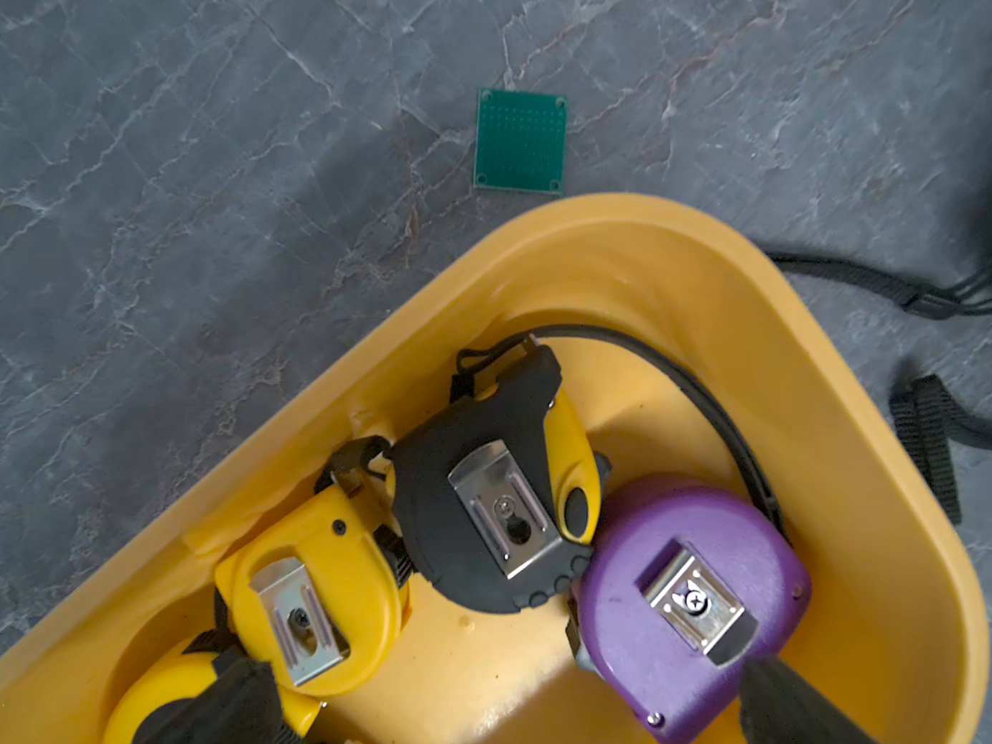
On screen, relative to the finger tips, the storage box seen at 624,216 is higher.
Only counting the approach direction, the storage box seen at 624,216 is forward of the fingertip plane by 4.8 centimeters.
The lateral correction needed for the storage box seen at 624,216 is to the right.
